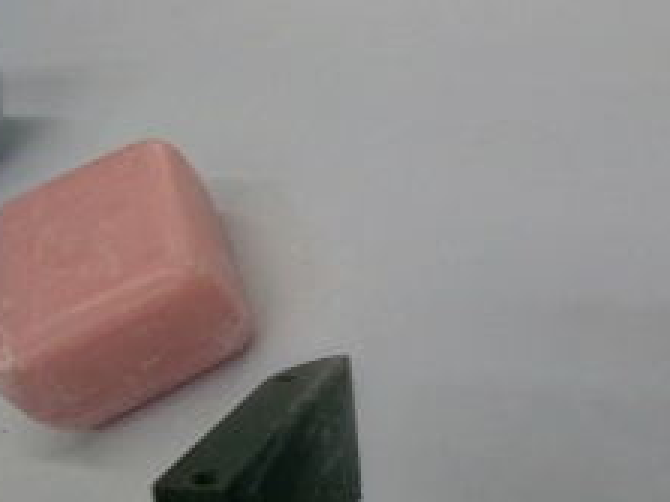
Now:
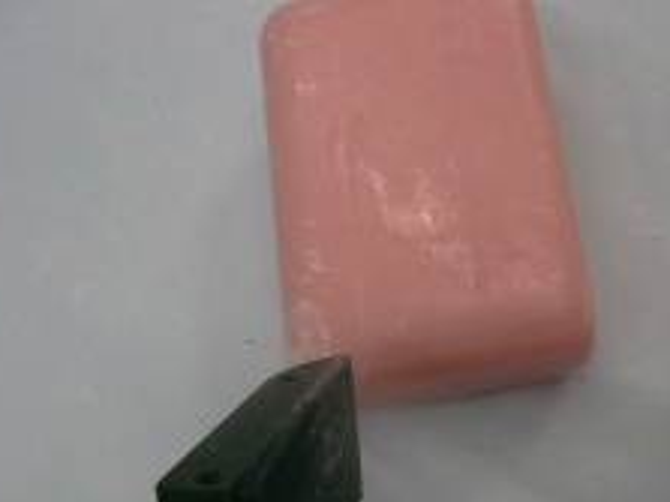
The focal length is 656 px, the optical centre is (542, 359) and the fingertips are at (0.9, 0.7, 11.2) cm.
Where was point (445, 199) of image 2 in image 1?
[101, 243]
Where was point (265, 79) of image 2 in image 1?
out of view
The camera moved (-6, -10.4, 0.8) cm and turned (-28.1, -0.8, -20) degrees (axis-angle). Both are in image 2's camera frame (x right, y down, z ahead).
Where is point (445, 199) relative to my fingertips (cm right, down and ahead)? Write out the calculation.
Match in image 1: (101, 243)
Lens distortion: small
Without the rotation = (101, 243) rotated by (28.1, 0.8, 20) degrees = (126, -361)
Shift in y = -361 - 199 = -560 px
Pixels from centre = -361 - 359 = -720 px
Depth = (focal length * move down - pixels from centre * move ahead) / shift = (656 * (-10.4) - (-720) * 0.8) / (-560) = (-6822.4 - (-576)) / (-560) = -6246.4 / (-560) = 11.2 cm
Right of the camera = (x - centre x) * depth / focal length = (445 - 542) * 11.2 / 656 = -1.7 cm
Down from the camera = (y - centre y) * depth / focal length = (199 - 359) * 11.2 / 656 = -2.7 cm
Offset = (right, down, depth) - fingertips = (-1.7, -2.7, 11.2) - (0.9, 0.7, 11.2) = (-2.6, -3.4, 0.0) cm
Is that point where the fingertips would close? no
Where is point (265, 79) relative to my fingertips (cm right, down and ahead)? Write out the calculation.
Match in image 1: out of view, so can't triangulate
Depth by eye: about 11.9 cm
Right of the camera = (x - centre x) * depth / focal length = (265 - 542) * 11.9 / 656 = -5.0 cm
Down from the camera = (y - centre y) * depth / focal length = (79 - 359) * 11.9 / 656 = -5.1 cm
Offset = (right, down, depth) - fingertips = (-5.0, -5.1, 11.9) - (0.9, 0.7, 11.2) = (-5.9, -5.8, 0.7) cm
Is that point where the fingertips would close? no
